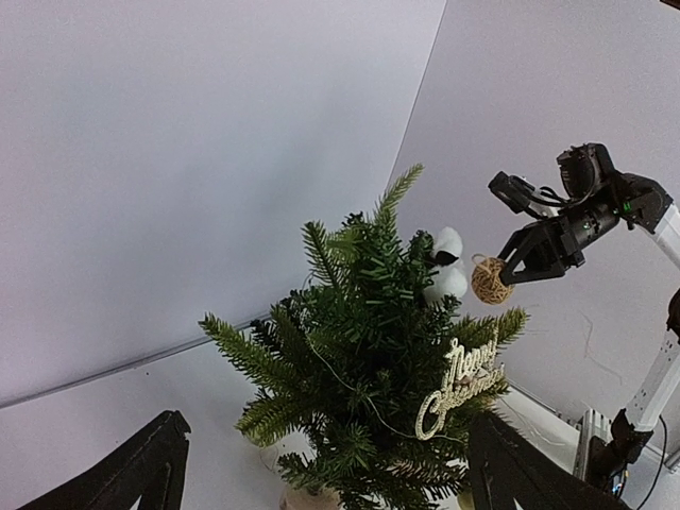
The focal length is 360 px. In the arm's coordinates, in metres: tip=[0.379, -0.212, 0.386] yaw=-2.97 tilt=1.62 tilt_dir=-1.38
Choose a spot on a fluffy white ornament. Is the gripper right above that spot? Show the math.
Fluffy white ornament: at (449, 282)
Going straight down, the gripper lands: below the image
Offset right in the image ≈ 0.088 m
Offset up in the image ≈ 0.151 m
Image right, in the arm's axes = (cos(yaw), sin(yaw)) = (cos(-2.97), sin(-2.97)) = (-0.985, -0.171)
Image up, in the arm's axes = (-sin(yaw), cos(yaw)) = (0.171, -0.985)
Move = offset right * image right + offset up * image up = 0.088 * (-0.985, -0.171) + 0.151 * (0.171, -0.985) = (-0.061, -0.164) m
New position = tip + move = (0.379, -0.212) + (-0.061, -0.164) = (0.318, -0.376) m
Distance to move = sqrt((-0.061)^2 + (-0.164)^2) = 0.175 m
Lined up (within 0.02 m)? 0.175 >= 0.02, so no
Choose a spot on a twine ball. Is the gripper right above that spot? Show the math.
Twine ball: at (487, 286)
Going straight down, the gripper lands: below the image
Offset right in the image ≈ 0.201 m
Offset up in the image ≈ 0.281 m
Image right, in the arm's axes = (cos(yaw), sin(yaw)) = (cos(-2.97), sin(-2.97)) = (-0.985, -0.171)
Image up, in the arm's axes = (-sin(yaw), cos(yaw)) = (0.171, -0.985)
Move = offset right * image right + offset up * image up = 0.201 * (-0.985, -0.171) + 0.281 * (0.171, -0.985) = (-0.150, -0.311) m
New position = tip + move = (0.379, -0.212) + (-0.150, -0.311) = (0.229, -0.523) m
Distance to move = sqrt((-0.150)^2 + (-0.311)^2) = 0.345 m
Lined up (within 0.02 m)? 0.345 >= 0.02, so no
